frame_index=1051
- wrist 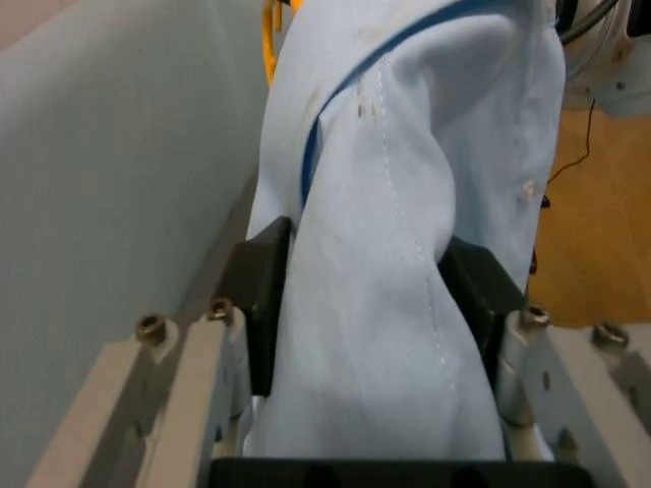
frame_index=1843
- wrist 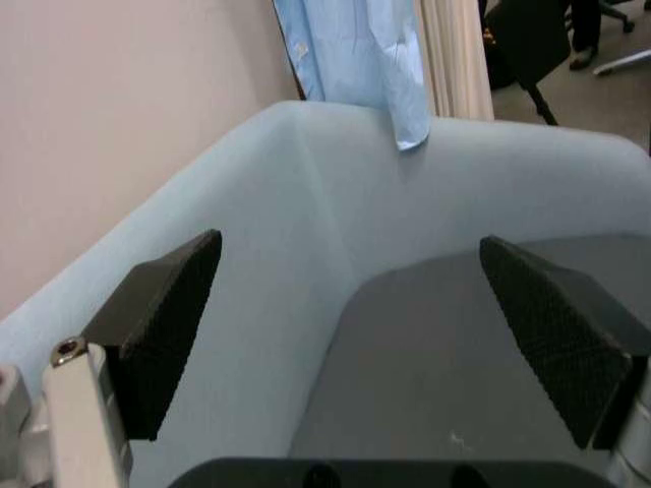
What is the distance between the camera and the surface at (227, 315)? Approximately 50.5 cm.
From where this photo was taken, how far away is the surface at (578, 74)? Approximately 210.0 cm.
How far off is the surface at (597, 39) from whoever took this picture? Approximately 214.0 cm.
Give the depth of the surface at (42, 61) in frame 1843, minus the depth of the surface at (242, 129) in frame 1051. -35.4 cm.
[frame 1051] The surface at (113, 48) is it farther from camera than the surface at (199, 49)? No.
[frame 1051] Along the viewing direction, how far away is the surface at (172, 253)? Approximately 63.5 cm.
